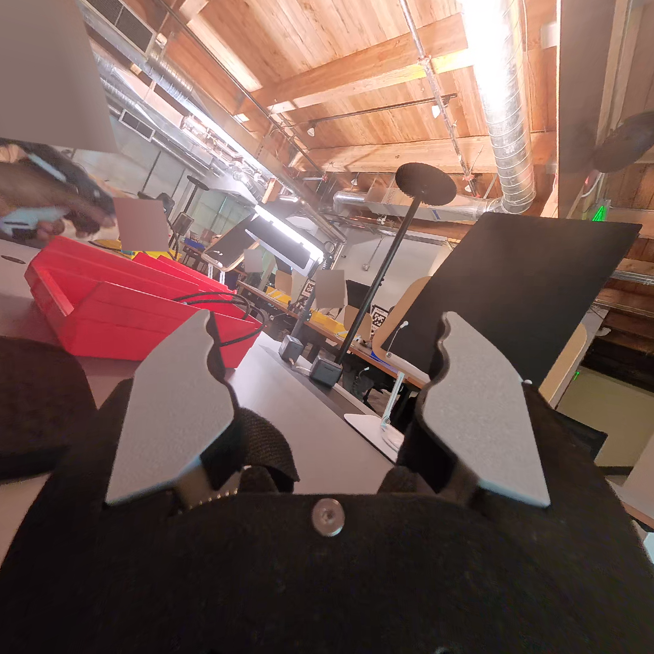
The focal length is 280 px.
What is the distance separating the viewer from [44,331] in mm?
358

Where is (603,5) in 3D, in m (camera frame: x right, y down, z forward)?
(1.323, -1.538, 1.315)

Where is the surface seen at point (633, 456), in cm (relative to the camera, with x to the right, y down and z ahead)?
(517.1, 217.5, 472.1)

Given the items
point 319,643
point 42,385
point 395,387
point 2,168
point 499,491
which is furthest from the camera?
point 395,387

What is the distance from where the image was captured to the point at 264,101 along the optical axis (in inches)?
157.26

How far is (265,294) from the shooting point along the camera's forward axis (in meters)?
3.072

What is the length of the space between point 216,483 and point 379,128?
15.493ft

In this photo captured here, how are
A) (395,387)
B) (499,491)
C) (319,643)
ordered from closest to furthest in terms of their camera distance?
(319,643) < (499,491) < (395,387)

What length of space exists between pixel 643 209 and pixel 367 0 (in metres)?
3.573

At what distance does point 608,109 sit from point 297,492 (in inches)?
127.40

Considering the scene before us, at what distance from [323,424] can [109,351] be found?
343 millimetres

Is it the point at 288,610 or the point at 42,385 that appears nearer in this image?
the point at 288,610

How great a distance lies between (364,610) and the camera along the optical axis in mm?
40

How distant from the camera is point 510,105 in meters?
1.859

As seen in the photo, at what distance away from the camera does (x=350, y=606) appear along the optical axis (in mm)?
41

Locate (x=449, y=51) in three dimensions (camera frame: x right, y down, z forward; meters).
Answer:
(0.945, -2.117, 2.119)

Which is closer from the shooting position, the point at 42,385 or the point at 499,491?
the point at 499,491

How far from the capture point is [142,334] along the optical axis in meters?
0.377

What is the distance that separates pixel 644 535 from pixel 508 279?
4.145 m

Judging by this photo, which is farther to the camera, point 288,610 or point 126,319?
point 126,319

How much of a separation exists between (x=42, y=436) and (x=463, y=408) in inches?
10.91

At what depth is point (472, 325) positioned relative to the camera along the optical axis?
1.812ft

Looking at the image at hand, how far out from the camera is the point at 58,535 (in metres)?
0.051
